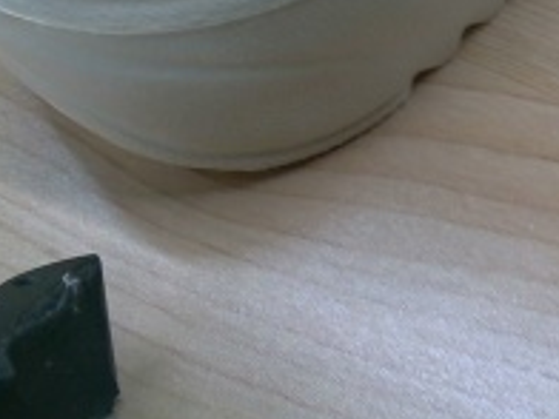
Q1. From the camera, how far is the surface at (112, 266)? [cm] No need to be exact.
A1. 11

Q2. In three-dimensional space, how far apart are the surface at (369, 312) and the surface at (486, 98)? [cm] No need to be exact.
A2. 5

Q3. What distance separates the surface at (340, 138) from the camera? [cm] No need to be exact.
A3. 11

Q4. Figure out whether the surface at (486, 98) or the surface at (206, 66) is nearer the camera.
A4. surface at (206, 66)

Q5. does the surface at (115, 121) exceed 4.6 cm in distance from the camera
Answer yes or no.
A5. yes

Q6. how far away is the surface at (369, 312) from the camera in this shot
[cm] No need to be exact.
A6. 10

